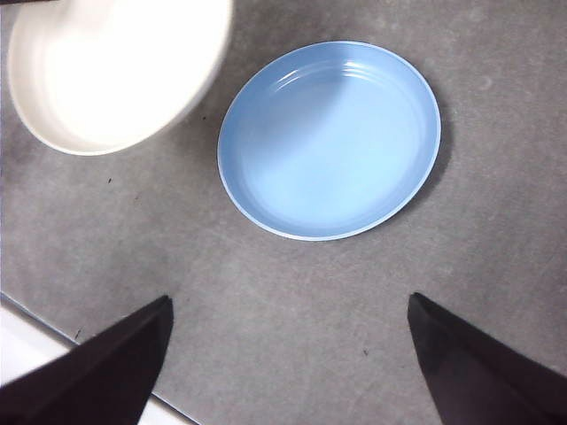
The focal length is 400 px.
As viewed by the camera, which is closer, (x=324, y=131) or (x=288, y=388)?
(x=288, y=388)

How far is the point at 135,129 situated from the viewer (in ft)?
1.068

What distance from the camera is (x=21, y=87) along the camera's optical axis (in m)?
0.344

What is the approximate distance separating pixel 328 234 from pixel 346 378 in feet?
0.370

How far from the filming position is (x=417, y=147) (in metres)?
0.345

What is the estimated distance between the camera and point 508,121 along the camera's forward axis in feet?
1.123

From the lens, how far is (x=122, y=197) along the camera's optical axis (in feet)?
1.371

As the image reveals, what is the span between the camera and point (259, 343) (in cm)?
33.2

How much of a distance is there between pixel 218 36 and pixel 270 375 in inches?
10.57

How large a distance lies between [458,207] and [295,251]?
0.462 ft

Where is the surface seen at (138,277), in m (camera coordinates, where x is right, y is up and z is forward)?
(-0.145, -0.063, 0.382)

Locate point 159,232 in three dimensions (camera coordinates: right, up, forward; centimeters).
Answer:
(-12.8, -2.1, 39.3)

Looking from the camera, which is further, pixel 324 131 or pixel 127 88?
pixel 324 131

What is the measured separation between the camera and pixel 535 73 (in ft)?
1.151

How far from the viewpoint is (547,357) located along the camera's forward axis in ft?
0.913

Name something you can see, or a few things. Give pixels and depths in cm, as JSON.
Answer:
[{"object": "white plate", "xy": [115, 66], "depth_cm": 35.2}, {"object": "blue plate", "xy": [330, 137], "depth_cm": 37.5}]

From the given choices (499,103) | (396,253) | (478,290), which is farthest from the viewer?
(499,103)

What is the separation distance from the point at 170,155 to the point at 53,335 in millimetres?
208
